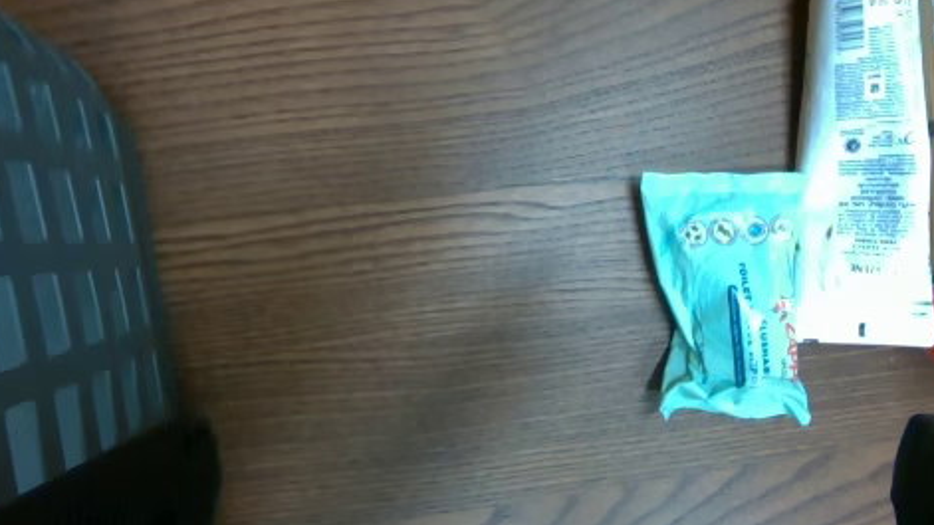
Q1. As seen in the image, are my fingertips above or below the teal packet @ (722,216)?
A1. below

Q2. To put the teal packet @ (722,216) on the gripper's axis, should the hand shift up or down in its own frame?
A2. down

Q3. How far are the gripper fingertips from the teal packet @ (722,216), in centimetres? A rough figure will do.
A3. 25

